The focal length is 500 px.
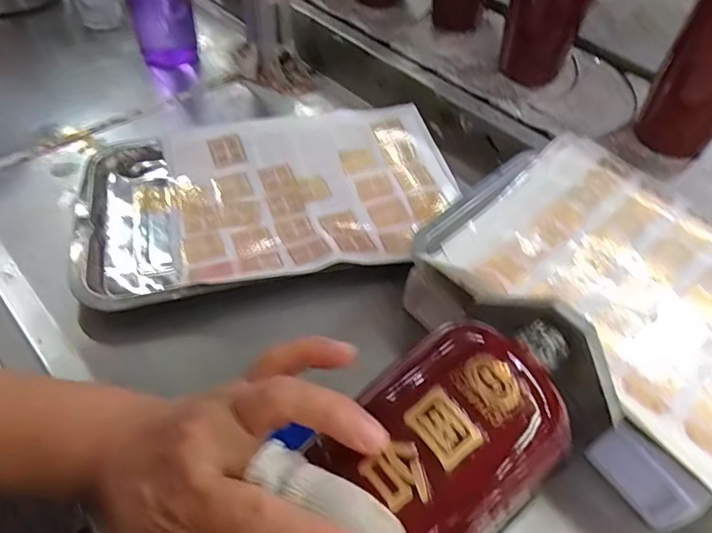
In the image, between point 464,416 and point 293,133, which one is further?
point 293,133

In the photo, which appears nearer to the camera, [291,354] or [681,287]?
[291,354]

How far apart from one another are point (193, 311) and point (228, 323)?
28 millimetres

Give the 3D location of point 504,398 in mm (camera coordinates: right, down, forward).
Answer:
(63, 56, 212)

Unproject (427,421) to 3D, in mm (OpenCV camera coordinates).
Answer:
(30, 65, 212)

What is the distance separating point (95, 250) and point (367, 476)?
0.32 metres

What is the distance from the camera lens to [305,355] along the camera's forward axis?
0.751 ft

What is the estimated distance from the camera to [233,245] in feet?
1.44

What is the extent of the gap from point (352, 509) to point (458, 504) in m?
0.06

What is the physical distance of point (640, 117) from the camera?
52.9cm

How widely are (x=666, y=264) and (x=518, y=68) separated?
29.5 centimetres

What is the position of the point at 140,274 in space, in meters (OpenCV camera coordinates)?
(-0.180, 0.006, 0.419)

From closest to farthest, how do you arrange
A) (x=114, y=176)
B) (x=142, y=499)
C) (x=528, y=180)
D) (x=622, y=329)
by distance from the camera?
(x=142, y=499)
(x=622, y=329)
(x=528, y=180)
(x=114, y=176)

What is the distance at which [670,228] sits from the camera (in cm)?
40.5

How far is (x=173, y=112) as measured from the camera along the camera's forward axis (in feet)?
1.94

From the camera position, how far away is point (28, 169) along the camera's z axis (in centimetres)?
50.2

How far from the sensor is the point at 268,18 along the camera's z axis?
549 mm

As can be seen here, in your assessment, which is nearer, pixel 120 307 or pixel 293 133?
pixel 120 307

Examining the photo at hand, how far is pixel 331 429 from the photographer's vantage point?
20.4 centimetres

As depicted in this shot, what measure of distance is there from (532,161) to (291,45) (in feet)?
1.06

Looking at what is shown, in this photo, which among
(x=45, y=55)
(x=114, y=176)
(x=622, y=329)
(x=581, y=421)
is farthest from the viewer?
(x=45, y=55)

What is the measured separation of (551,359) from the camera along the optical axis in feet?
0.84

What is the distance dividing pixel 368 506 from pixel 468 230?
9.97 inches
